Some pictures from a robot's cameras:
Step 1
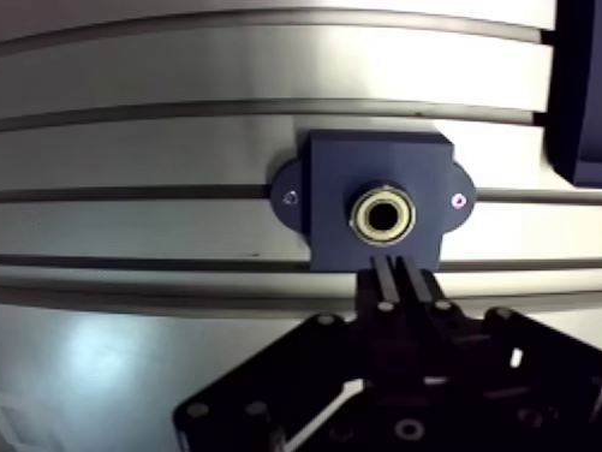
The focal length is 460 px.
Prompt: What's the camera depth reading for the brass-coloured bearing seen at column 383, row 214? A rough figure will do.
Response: 24 cm.

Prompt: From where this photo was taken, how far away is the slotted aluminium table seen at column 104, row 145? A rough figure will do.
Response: 26 cm.

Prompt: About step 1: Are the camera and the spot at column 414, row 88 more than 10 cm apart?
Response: Yes.

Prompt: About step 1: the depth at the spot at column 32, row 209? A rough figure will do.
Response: 27 cm.

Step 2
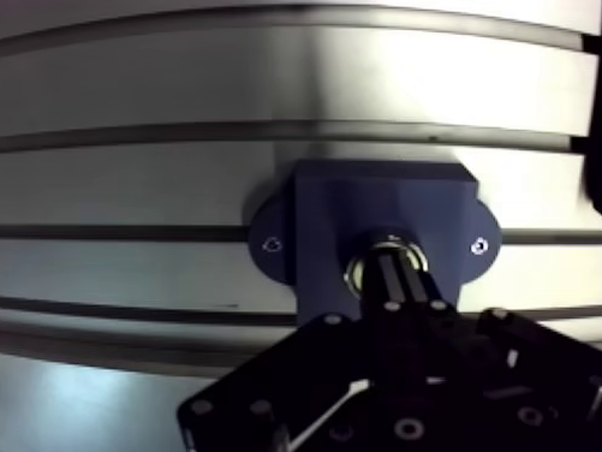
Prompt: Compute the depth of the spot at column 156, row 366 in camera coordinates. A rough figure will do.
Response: 24 cm.

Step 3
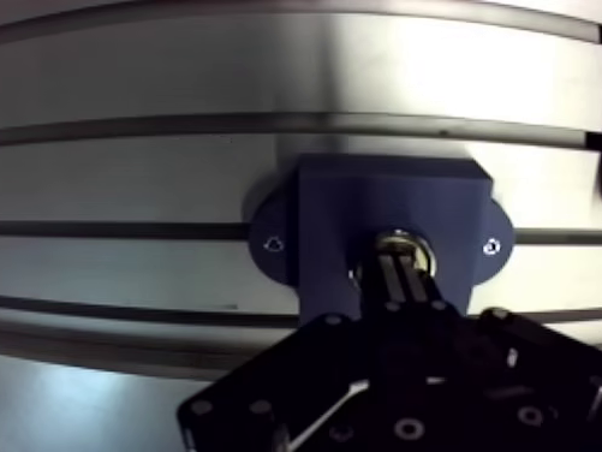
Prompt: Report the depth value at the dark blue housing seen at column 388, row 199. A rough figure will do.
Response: 17 cm.

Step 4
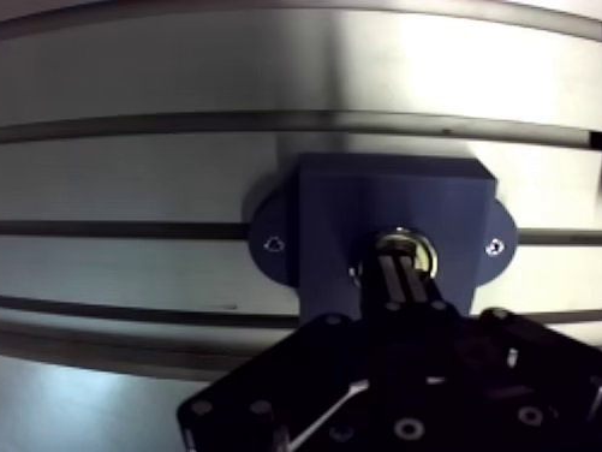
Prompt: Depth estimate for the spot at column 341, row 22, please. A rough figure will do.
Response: 16 cm.

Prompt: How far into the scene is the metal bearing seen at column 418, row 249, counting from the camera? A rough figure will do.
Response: 17 cm.

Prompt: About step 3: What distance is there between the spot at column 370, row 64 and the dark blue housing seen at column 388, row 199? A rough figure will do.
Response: 5 cm.

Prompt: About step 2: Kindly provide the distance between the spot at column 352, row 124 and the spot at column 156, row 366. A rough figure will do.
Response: 17 cm.

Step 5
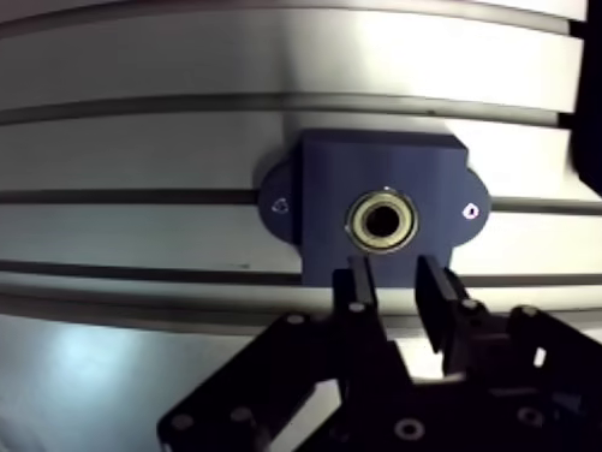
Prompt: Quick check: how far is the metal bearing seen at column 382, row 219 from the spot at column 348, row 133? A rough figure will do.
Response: 4 cm.

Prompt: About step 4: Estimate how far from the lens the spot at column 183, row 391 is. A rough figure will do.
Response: 23 cm.

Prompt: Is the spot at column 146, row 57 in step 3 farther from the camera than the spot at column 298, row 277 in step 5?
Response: No.

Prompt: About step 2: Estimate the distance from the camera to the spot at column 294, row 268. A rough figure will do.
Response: 21 cm.

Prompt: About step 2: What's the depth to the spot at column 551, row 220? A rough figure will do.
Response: 21 cm.

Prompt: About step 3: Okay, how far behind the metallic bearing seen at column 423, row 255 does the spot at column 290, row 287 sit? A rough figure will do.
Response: 4 cm.

